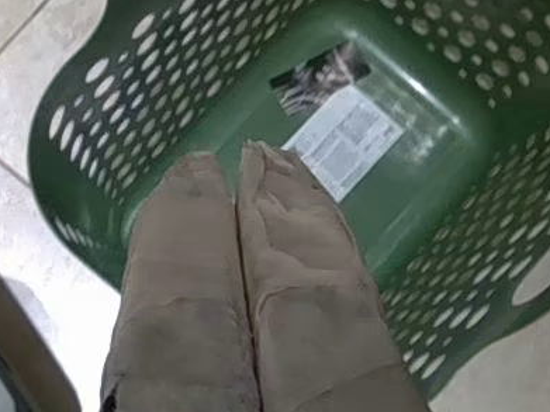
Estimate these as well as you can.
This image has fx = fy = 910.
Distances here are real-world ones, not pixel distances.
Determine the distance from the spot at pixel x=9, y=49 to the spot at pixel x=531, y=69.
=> 45.5 cm or so.
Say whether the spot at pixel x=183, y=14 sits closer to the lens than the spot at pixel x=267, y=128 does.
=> yes
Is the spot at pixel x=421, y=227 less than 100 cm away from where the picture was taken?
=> yes
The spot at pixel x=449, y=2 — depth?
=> Estimated at 72.9 cm.
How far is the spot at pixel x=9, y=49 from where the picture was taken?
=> It's roughly 82.6 cm from the lens.
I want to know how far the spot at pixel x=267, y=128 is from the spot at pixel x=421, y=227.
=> ~16.2 cm
